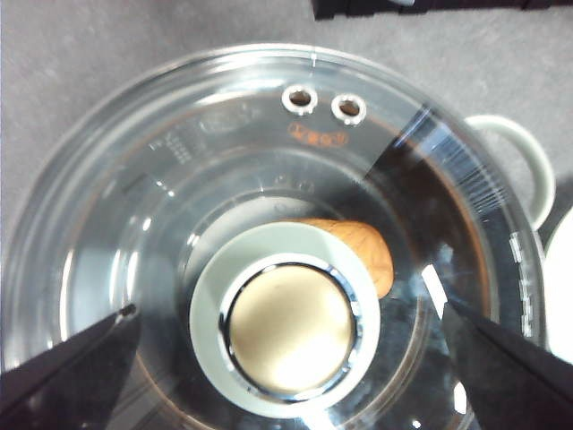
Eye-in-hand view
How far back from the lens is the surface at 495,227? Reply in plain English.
About 20.0 cm from the camera.
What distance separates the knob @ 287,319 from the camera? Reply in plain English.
Somewhere near 12.7 cm.
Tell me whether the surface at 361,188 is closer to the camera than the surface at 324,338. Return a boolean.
false
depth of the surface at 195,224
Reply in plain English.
Approximately 27.9 cm.
